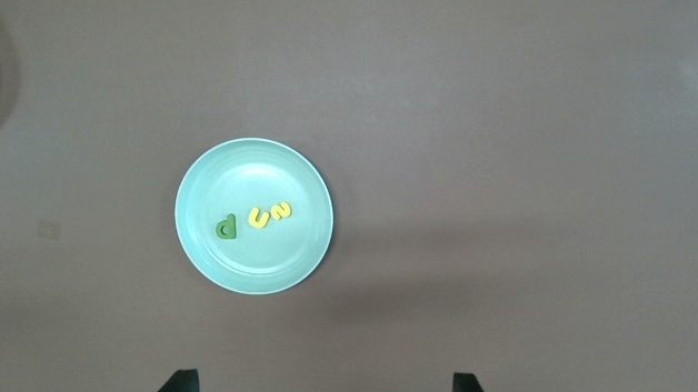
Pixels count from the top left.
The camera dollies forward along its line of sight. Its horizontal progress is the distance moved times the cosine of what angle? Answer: 84 degrees
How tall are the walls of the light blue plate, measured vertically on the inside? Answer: 0.7 inches
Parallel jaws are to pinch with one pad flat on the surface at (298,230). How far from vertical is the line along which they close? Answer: 2 degrees
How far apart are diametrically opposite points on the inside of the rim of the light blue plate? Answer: 7.4 inches
